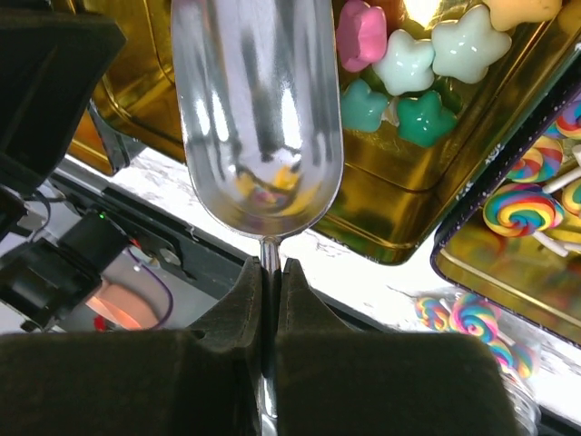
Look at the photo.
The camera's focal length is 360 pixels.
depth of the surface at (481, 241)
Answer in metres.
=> Along the camera's viewing axis, the surface at (481, 241) is 0.161 m out.
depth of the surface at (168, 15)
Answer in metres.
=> Along the camera's viewing axis, the surface at (168, 15) is 0.183 m out.
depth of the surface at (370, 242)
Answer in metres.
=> Along the camera's viewing axis, the surface at (370, 242) is 0.161 m out.
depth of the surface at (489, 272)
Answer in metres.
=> Along the camera's viewing axis, the surface at (489, 272) is 0.149 m out.
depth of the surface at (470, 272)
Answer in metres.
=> Along the camera's viewing axis, the surface at (470, 272) is 0.148 m out.
